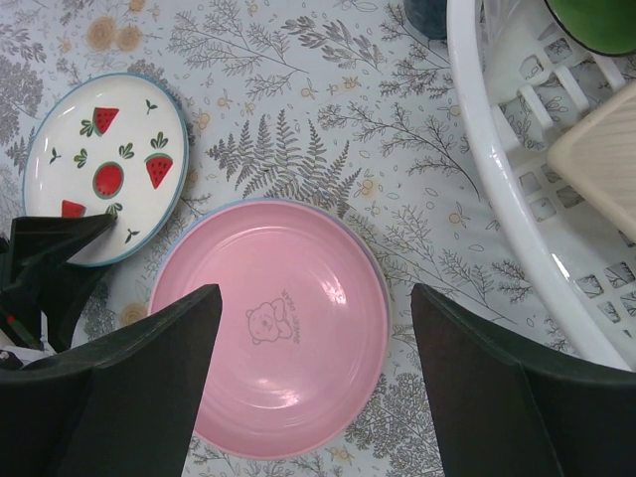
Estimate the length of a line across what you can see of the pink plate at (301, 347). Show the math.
Real size ≈ 19.6 cm
Edge pixels: (233, 206), (322, 444)
Size in pixels = √((322 - 233)² + (444 - 206)²) = 254 px
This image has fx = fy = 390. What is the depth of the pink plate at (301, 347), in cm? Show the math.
Distance from the camera = focal length · real size / size in pixels = 390 · 19.6 / 254 = 30.1 cm
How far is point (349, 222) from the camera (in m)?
0.34
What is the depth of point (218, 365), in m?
0.33
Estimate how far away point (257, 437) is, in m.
0.30
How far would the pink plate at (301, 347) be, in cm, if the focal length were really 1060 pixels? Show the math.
Distance from the camera = focal length · real size / size in pixels = 1060 · 19.6 / 254 = 81.8 cm
